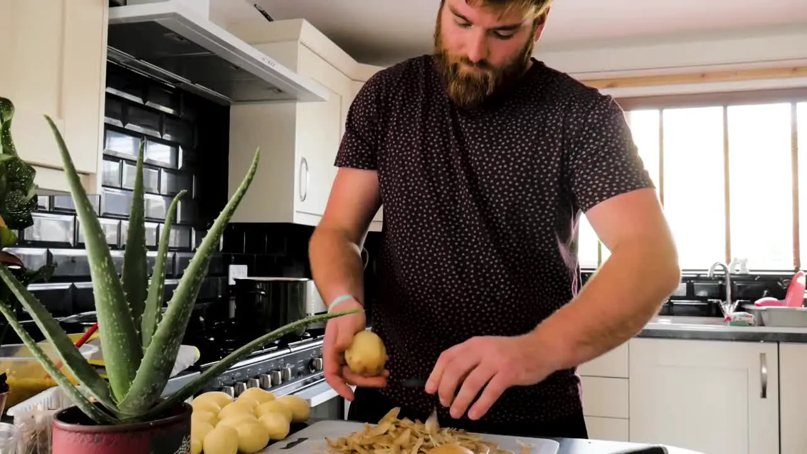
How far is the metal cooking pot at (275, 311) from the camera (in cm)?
233.2
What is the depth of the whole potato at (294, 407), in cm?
102.1
